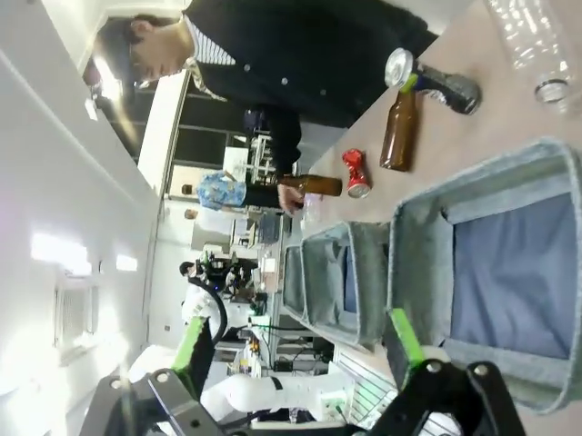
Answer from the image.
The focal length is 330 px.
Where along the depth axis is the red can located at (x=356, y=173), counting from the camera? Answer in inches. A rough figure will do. around 28 inches
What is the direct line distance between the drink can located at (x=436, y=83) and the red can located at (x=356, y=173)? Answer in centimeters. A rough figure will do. around 36 centimeters
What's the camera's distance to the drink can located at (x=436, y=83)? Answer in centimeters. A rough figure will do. around 37 centimeters
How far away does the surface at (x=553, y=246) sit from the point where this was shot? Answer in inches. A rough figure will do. around 10 inches
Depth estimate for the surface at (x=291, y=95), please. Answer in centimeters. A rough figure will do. around 85 centimeters
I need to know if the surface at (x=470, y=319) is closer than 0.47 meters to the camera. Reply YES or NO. YES
